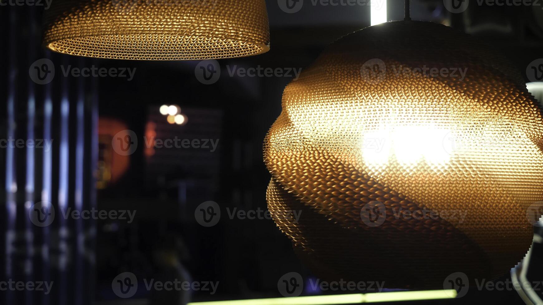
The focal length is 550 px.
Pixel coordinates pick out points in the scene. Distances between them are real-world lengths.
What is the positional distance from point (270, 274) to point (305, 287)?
0.40 m

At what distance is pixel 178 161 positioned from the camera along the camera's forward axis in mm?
5996

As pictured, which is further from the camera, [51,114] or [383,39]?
[51,114]

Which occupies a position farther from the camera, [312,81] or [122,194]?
[122,194]

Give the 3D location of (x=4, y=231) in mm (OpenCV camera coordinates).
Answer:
(-1768, 525, 3609)

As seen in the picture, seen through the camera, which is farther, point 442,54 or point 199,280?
point 199,280

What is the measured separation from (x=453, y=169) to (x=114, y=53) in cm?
78

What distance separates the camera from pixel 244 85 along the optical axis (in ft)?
19.1

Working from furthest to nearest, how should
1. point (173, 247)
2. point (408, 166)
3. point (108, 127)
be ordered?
point (108, 127), point (173, 247), point (408, 166)

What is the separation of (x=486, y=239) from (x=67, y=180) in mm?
3635

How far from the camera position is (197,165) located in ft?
19.7

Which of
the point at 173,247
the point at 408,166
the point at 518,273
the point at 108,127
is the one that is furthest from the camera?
the point at 108,127

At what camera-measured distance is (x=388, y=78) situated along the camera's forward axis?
64 centimetres

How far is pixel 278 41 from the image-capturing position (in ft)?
15.6

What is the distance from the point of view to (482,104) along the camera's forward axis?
2.06ft

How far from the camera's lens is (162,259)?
3.50m

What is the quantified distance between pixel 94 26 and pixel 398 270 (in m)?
0.58

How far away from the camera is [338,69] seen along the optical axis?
2.22 feet

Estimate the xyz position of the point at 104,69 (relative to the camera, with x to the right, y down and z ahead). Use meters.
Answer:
(-1.41, -0.70, 4.60)

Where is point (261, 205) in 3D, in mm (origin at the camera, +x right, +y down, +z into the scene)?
(-111, 566, 5773)

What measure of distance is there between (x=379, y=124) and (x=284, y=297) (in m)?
4.85

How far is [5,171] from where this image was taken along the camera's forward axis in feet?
11.9

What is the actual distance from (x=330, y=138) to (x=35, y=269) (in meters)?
3.55
